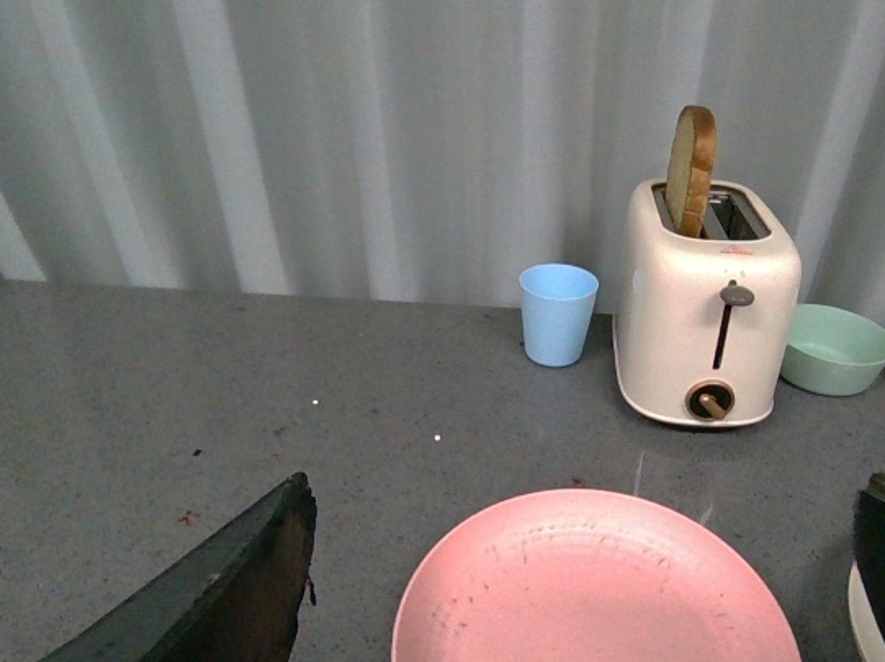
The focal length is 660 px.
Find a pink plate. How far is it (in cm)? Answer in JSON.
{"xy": [576, 617], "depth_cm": 40.5}
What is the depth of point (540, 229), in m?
0.710
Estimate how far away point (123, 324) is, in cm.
71.4
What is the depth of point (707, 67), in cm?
61.3
